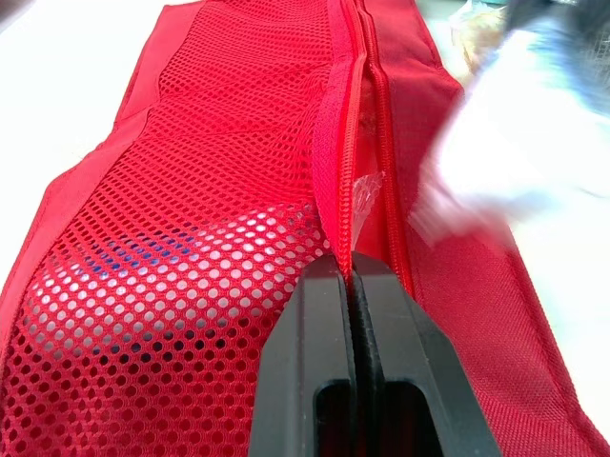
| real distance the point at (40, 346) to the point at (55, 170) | 11.0 cm |
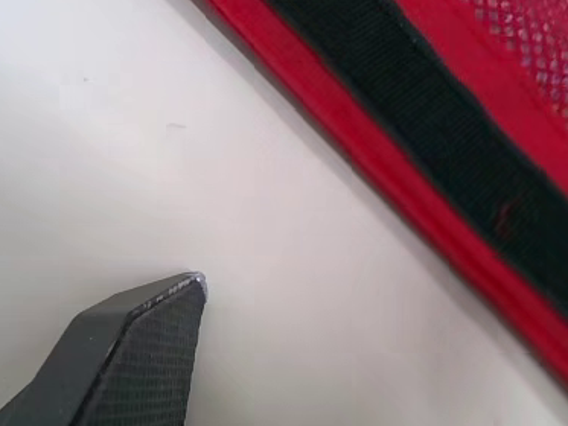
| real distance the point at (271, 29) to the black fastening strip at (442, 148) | 4.3 cm |
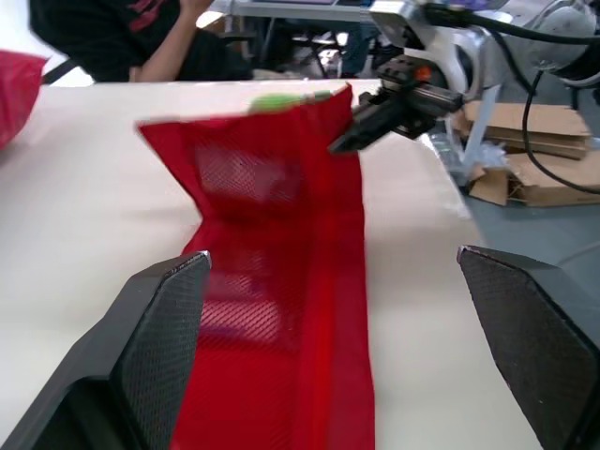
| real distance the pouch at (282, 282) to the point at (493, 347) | 24.0 cm |
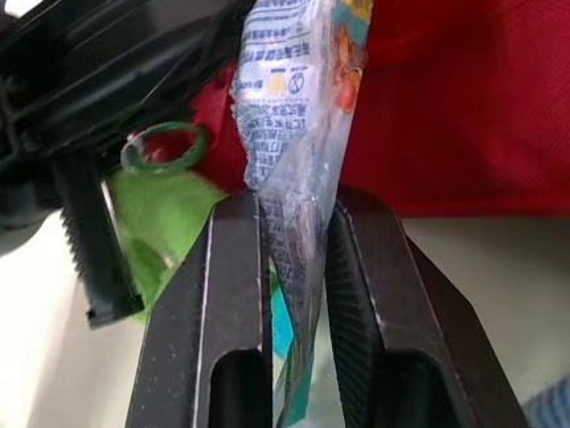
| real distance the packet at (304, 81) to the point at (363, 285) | 3.3 cm |
